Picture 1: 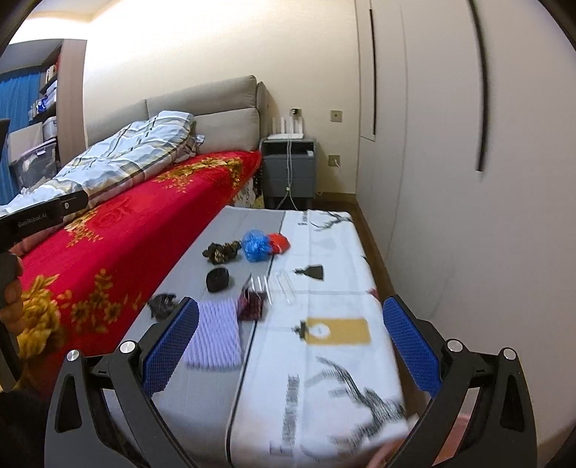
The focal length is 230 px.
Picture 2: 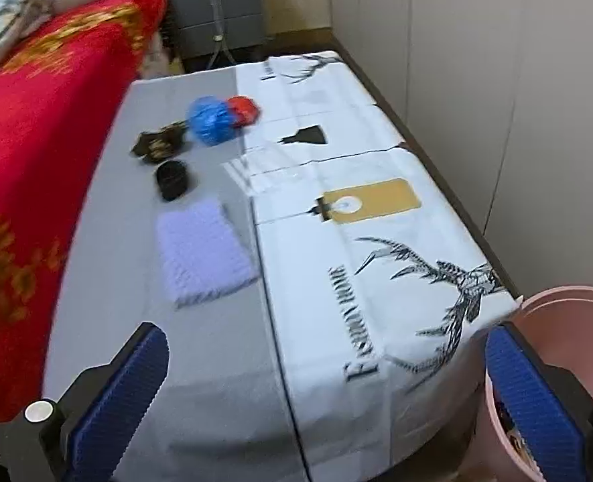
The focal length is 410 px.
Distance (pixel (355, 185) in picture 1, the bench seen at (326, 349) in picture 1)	1.561m.
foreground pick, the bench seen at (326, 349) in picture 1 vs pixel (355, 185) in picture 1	The bench seen at (326, 349) in picture 1.
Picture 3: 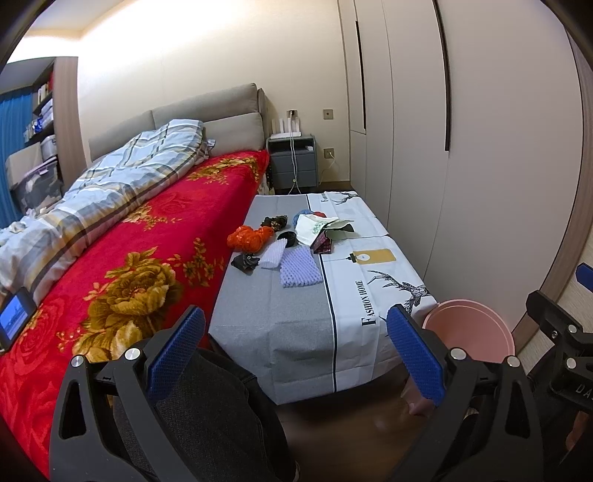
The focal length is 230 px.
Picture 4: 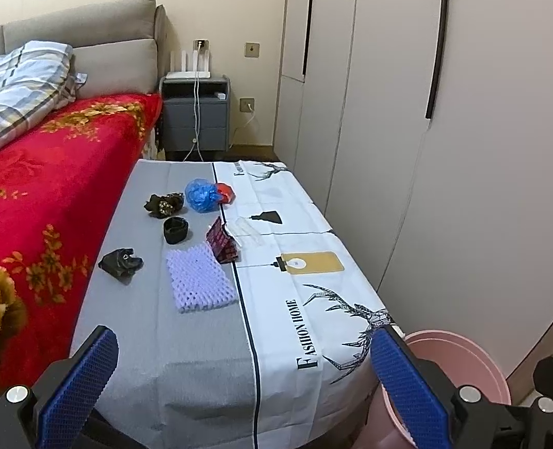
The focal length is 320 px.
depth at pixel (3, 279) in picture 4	0.259m.
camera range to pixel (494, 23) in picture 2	0.538m.
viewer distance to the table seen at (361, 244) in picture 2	0.434m.
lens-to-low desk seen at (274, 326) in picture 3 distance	0.406m.
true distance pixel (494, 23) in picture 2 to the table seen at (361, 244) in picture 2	0.438m.
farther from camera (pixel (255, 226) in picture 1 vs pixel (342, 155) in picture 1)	Pixel (342, 155) in picture 1.
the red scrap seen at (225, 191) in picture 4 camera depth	0.729m.
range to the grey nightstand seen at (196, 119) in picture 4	1.435m.
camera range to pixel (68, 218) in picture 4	0.442m.
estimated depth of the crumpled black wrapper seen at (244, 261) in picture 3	0.576m.
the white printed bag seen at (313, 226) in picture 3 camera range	0.638m.
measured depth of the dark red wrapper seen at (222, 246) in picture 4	0.528m.
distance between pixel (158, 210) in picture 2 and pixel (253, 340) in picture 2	0.237m.
